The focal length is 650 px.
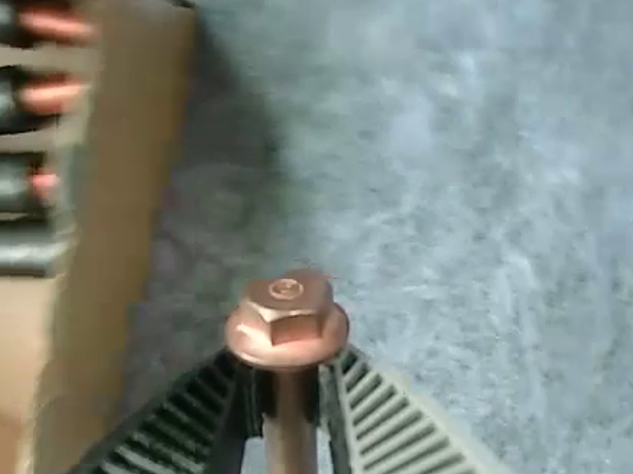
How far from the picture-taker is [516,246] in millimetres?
163

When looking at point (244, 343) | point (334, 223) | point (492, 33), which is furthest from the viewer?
point (334, 223)

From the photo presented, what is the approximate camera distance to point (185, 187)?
0.602ft

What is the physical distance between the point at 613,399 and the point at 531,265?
0.04m

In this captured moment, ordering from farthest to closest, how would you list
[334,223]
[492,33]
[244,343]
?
[334,223] → [492,33] → [244,343]

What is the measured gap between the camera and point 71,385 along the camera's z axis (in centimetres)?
16.6

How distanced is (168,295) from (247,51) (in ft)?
0.24

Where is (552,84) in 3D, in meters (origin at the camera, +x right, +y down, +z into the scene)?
(0.054, -0.035, 0.152)

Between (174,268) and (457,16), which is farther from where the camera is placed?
(174,268)

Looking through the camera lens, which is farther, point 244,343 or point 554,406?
point 554,406

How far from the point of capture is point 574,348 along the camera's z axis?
166 mm

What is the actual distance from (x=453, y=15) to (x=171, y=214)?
0.302 ft

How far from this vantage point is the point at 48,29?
169 mm

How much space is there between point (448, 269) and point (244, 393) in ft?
0.24

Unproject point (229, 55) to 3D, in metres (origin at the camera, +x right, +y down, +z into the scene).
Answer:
(-0.023, -0.047, 0.171)

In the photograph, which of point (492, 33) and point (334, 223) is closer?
point (492, 33)

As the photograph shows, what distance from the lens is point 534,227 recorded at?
0.530ft

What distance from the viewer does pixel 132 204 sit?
6.58 inches

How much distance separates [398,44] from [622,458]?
12.0 cm

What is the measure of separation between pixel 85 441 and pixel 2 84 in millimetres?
103

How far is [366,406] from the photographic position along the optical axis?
104 millimetres

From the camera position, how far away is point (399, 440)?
0.317ft

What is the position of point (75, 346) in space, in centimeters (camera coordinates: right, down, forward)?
(-5.9, 2.7, 16.0)
